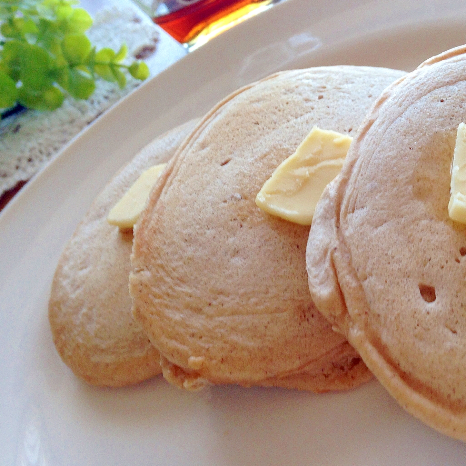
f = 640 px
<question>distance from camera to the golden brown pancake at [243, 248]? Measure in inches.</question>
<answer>About 7.8 inches</answer>
